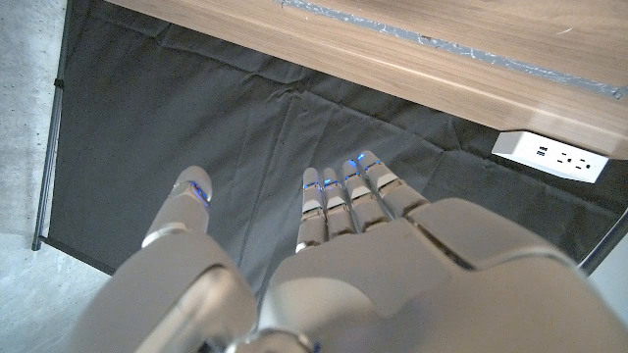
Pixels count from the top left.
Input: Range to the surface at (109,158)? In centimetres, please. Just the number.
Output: 72.0
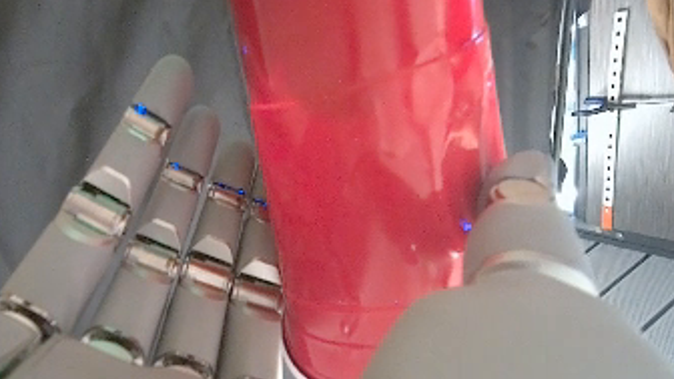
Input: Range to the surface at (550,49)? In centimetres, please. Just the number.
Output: 112.3
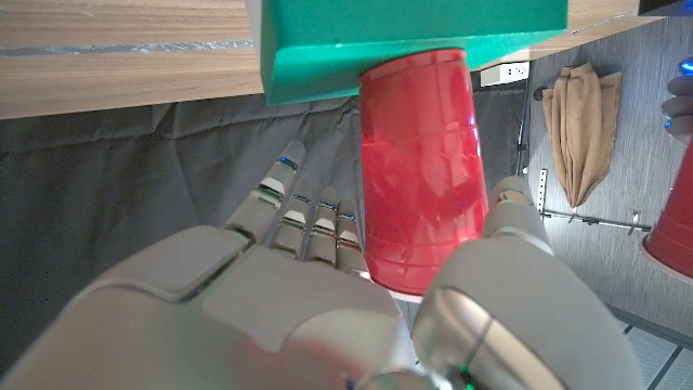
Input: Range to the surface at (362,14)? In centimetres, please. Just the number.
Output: 8.9
